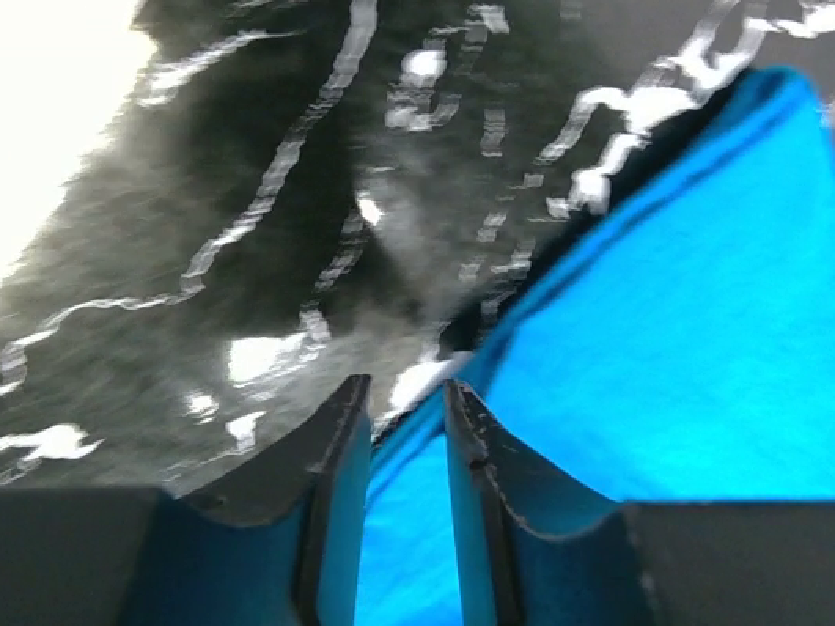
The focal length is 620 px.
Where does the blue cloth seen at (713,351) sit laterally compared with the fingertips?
0.096 m to the right

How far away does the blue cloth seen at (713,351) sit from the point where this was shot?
0.194 m

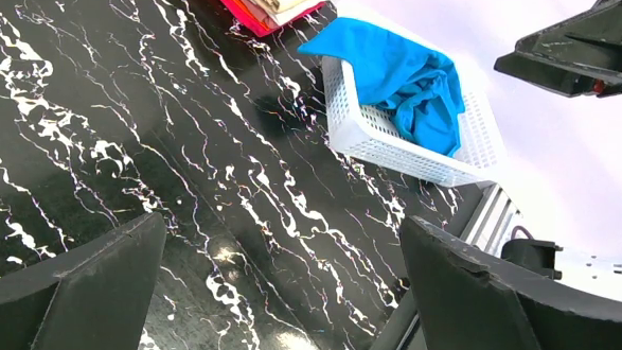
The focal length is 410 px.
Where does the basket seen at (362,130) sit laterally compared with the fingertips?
0.097 m to the right

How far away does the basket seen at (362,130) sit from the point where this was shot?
0.534 m

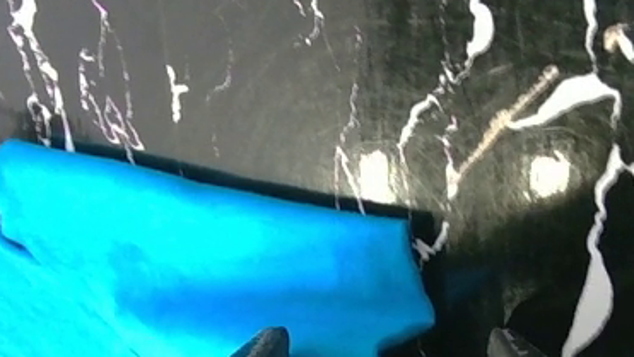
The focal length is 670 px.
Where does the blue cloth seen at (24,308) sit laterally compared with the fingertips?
0.161 m to the left

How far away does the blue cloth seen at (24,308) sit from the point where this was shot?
0.293 m

